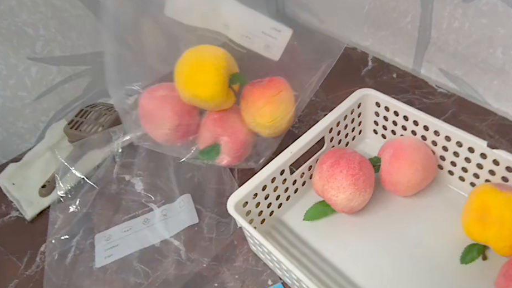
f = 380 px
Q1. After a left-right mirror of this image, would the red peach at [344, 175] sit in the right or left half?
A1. left

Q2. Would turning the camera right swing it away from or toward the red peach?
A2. toward

